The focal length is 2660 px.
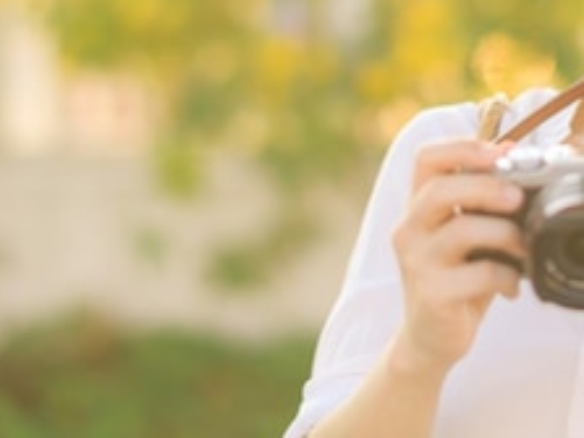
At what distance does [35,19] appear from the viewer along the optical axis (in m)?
7.32

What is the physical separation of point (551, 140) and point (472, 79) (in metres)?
4.74

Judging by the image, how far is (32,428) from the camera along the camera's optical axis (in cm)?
669

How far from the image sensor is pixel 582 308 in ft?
6.44

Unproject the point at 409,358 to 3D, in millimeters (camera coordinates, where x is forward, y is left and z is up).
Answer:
(2059, -91, -107)

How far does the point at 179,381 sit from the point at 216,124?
721 mm

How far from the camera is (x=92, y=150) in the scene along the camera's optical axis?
7.65 meters

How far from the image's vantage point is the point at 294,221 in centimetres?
726

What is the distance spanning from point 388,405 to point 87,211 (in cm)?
541

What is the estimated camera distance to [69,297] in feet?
24.3

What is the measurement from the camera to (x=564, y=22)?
697cm

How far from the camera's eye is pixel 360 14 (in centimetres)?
718

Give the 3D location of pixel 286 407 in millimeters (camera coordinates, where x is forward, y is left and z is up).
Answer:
(6769, 12, -476)

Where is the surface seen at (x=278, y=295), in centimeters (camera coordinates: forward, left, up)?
(734, 4, -21)

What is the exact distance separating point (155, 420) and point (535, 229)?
4.87 meters

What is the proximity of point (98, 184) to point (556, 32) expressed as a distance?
1392mm

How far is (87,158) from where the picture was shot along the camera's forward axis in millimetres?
7545
